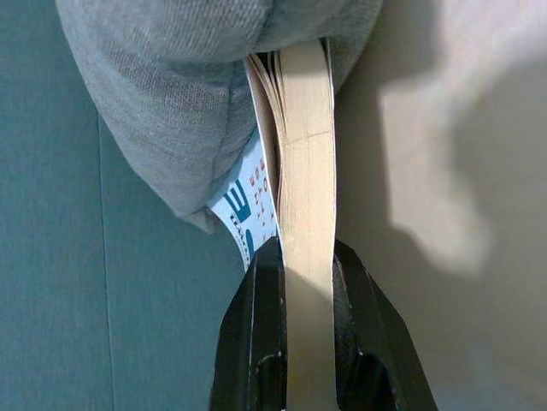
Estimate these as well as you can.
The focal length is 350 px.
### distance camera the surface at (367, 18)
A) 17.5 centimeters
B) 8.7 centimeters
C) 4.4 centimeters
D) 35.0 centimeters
B) 8.7 centimeters

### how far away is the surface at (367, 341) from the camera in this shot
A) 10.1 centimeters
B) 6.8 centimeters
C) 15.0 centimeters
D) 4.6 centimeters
B) 6.8 centimeters

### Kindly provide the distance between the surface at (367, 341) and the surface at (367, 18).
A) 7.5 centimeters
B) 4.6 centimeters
A) 7.5 centimeters

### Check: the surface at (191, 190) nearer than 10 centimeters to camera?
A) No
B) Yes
A) No

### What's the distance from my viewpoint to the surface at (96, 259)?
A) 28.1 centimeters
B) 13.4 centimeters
A) 28.1 centimeters

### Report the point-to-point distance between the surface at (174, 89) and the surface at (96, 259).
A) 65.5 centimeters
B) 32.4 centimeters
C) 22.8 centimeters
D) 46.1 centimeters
C) 22.8 centimeters

